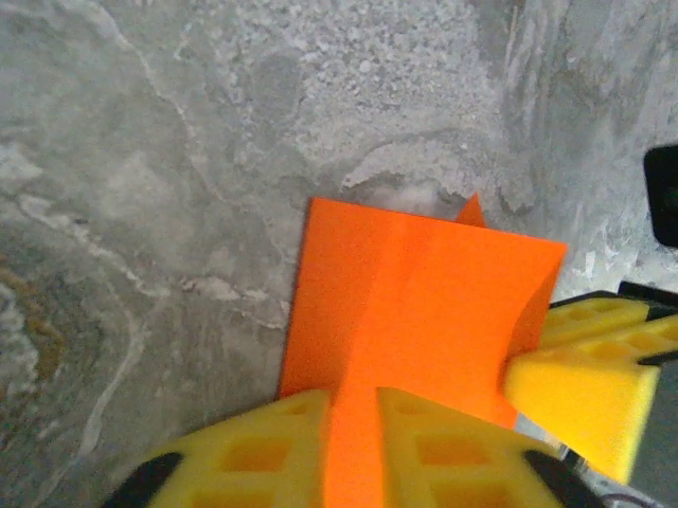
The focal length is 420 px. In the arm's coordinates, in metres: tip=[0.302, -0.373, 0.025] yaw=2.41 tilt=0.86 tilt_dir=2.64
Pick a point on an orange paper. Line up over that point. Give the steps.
Orange paper: pixel (415, 304)
Going straight down, the gripper lands at: (342, 406)
Offset right in the image ≈ 0.020 m
Offset up in the image ≈ 0.021 m
Image right, in the arm's axes = (cos(yaw), sin(yaw)) = (cos(2.41), sin(2.41)) = (-0.744, 0.668)
Image up, in the arm's axes = (-sin(yaw), cos(yaw)) = (-0.668, -0.744)
Move = offset right * image right + offset up * image up = 0.020 * (-0.744, 0.668) + 0.021 * (-0.668, -0.744) = (-0.029, -0.002) m
New position = tip + move = (0.302, -0.373) + (-0.029, -0.002) = (0.273, -0.375) m
Distance to move = sqrt((-0.029)^2 + (-0.002)^2) = 0.029 m
Lined up to begin with (within 0.02 m)? 0.029 >= 0.02, so no
